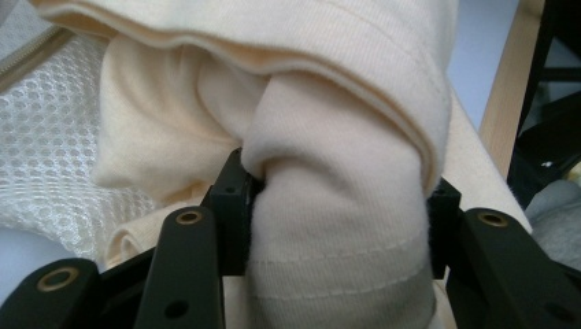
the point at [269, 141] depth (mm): 73
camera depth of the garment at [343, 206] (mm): 66
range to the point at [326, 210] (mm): 67
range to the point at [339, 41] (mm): 66
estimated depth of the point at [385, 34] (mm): 68
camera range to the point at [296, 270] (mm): 69
